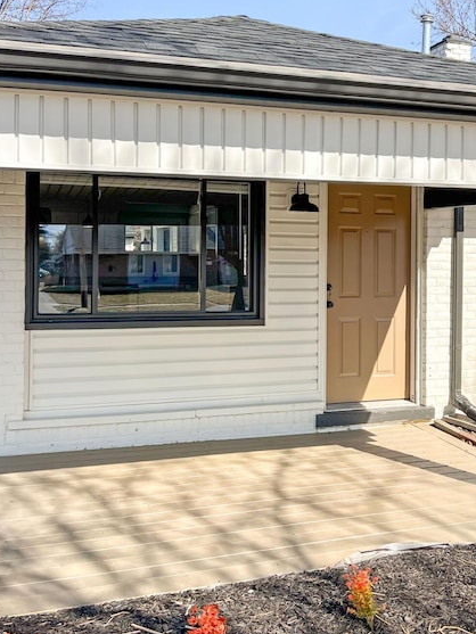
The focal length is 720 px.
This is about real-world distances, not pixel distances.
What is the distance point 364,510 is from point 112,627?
6.22ft

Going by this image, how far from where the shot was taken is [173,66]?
3334 mm

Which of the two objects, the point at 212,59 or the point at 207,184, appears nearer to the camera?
the point at 212,59

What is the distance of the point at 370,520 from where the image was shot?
430 centimetres

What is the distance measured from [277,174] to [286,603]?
203cm

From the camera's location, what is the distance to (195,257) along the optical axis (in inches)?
241

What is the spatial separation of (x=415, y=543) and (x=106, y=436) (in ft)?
9.61

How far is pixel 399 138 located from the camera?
12.7 feet

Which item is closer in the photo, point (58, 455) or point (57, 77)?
point (57, 77)

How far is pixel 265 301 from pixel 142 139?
3.04 m

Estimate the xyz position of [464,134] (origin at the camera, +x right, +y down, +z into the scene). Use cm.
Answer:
(128, -103, 400)

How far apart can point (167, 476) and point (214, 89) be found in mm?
2875

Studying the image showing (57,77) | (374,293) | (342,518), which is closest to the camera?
(57,77)

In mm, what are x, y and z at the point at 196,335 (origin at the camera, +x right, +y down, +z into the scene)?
(-348, 151, 6182)

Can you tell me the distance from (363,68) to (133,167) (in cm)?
147

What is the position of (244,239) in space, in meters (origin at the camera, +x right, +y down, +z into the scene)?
(0.06, -0.67, 6.25)

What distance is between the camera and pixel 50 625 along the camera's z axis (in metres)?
3.13

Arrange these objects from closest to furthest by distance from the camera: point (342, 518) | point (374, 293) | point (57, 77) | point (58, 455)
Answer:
point (57, 77)
point (342, 518)
point (58, 455)
point (374, 293)

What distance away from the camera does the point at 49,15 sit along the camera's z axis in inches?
726

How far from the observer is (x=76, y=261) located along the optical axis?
5856mm

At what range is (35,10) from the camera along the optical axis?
18.3m

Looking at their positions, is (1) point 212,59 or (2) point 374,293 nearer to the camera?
(1) point 212,59

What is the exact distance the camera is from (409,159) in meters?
3.90
